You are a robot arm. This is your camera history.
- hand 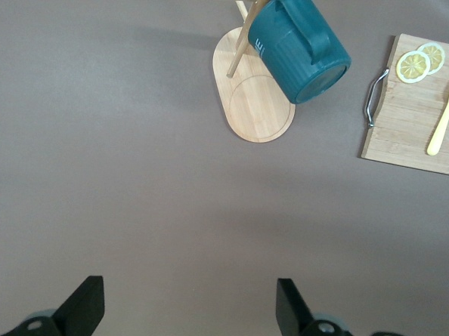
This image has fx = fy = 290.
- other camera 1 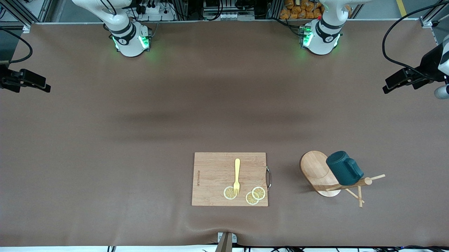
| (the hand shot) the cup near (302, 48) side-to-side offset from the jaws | 10.6 centimeters to the right. |
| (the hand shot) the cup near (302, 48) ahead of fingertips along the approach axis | 15.7 centimeters. |
